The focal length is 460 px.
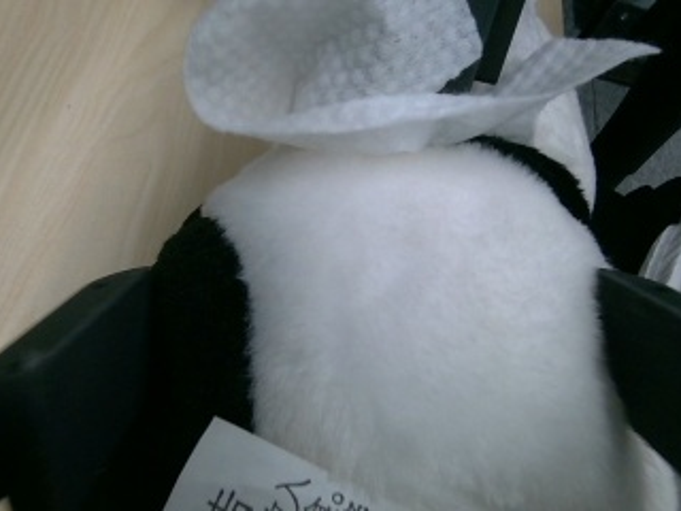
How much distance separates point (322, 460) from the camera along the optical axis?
0.307 feet

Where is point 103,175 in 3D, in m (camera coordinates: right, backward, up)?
(-0.116, -0.221, 0.039)

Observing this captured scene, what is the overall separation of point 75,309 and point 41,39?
24.3 centimetres

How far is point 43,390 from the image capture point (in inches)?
2.15

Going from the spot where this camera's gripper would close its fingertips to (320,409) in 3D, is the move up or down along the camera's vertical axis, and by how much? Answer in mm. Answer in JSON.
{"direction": "down", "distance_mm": 26}

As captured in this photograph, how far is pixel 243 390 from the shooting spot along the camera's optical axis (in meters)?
0.099

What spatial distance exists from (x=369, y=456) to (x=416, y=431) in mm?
11

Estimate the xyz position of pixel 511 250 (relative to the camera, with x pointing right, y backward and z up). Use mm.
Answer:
(39, -105, 1)

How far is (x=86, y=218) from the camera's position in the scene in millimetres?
212

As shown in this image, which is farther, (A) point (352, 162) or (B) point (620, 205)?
(B) point (620, 205)

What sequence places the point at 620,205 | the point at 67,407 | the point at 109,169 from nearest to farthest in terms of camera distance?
the point at 67,407 < the point at 109,169 < the point at 620,205

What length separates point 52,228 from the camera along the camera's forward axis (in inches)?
8.16

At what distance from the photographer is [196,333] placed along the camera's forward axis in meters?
0.089

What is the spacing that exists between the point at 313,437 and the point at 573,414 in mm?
49

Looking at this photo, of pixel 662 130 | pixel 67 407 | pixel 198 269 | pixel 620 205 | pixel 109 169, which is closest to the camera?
pixel 67 407

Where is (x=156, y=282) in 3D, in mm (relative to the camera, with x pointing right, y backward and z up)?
(-37, -92, -5)

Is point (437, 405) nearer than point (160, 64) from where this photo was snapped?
Yes

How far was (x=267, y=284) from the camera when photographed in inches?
4.10

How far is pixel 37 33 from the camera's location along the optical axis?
24.0 centimetres

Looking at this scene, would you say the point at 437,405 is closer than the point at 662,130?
Yes

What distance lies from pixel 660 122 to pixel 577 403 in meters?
0.468

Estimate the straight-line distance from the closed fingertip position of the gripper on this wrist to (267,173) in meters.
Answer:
0.037

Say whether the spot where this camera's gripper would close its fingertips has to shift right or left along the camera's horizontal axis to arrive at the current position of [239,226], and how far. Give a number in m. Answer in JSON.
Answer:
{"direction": "left", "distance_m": 0.030}

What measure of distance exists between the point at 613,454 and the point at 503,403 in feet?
0.067

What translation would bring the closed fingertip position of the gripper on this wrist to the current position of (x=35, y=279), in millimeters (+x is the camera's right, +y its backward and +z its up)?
(-143, -86, -4)

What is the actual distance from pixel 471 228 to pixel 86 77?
22.7cm

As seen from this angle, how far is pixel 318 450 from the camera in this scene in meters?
0.094
